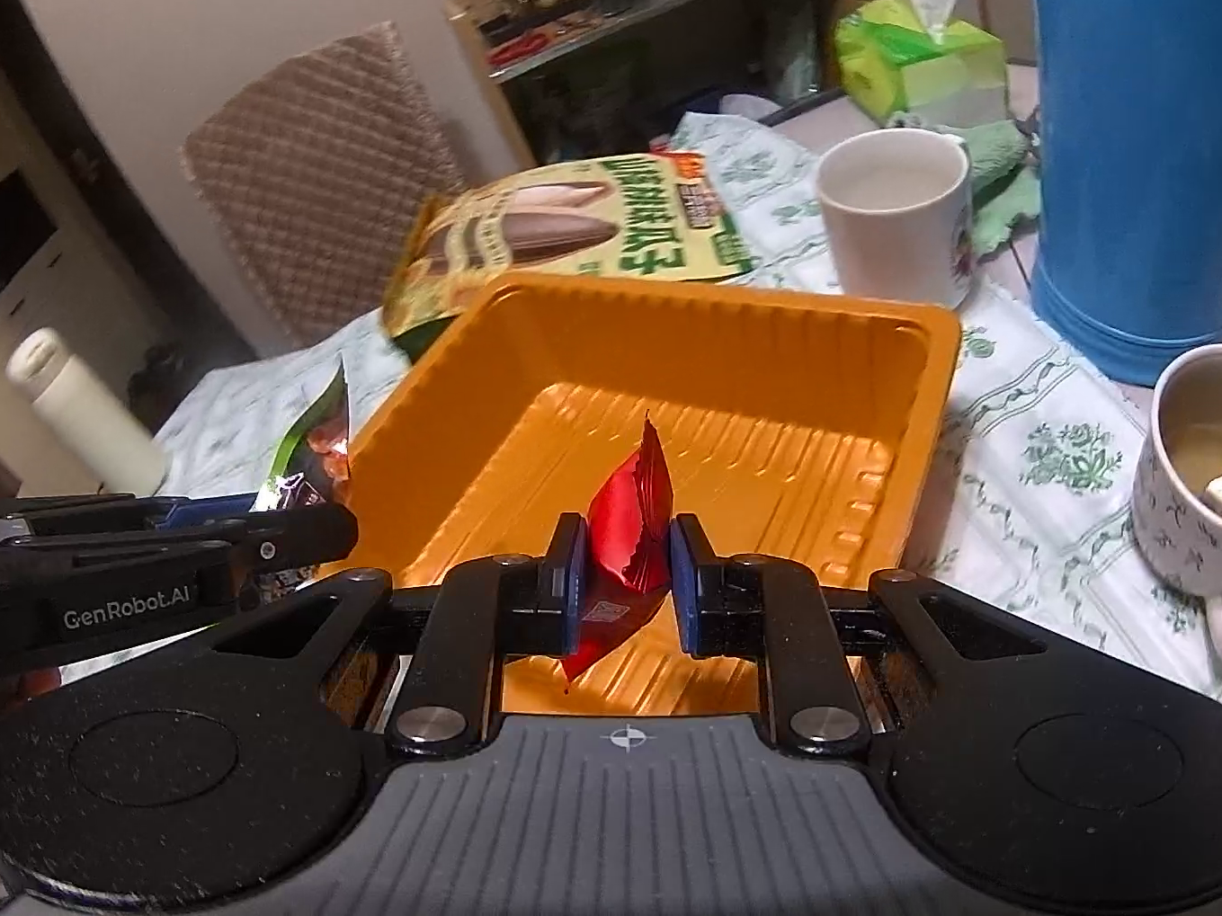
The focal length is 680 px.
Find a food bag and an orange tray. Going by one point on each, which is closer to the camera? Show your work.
Food bag: pixel (646, 216), depth ≈ 48.2 cm
Orange tray: pixel (796, 414), depth ≈ 32.2 cm
Depths: 32.2 < 48.2
Answer: orange tray
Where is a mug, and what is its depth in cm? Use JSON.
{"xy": [1205, 394], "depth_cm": 19.7}
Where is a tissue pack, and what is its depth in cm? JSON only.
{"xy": [896, 66], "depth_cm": 42.9}
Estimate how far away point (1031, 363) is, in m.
0.29
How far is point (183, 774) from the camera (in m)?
0.04
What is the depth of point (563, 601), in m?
0.09
